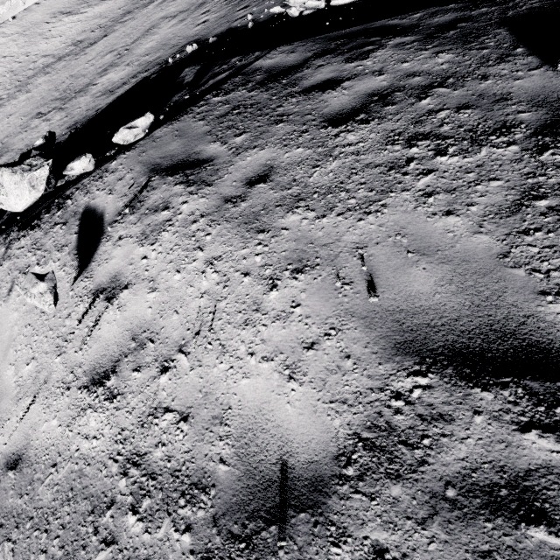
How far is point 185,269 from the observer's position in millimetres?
3066

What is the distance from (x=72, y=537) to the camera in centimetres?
232

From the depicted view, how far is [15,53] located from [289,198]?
70.9m

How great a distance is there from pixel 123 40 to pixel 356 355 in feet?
152

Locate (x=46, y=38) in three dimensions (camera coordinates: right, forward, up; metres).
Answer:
(-37.89, 45.50, 39.17)

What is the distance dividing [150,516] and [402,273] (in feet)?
8.92

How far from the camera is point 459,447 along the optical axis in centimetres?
161

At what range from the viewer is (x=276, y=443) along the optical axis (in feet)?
6.64

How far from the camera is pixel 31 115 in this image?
107 ft

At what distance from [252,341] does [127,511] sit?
166 cm

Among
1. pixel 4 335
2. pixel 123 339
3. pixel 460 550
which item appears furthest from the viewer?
pixel 4 335

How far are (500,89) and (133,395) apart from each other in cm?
491

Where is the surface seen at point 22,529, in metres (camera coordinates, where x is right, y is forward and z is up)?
(-2.36, 2.56, -2.29)

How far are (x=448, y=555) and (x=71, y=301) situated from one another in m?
4.46

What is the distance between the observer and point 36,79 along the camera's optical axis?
38906 millimetres

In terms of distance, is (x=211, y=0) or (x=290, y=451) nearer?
(x=290, y=451)

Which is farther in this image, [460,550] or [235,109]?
[235,109]

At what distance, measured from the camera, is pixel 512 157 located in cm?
247

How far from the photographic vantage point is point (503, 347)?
1768 millimetres

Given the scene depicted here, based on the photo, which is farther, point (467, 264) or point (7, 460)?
point (7, 460)

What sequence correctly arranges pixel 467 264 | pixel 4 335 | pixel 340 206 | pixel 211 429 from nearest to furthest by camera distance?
pixel 467 264 < pixel 211 429 < pixel 340 206 < pixel 4 335

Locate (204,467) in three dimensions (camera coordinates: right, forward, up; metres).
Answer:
(-0.59, 2.17, -1.46)

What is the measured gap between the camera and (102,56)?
33.2 meters
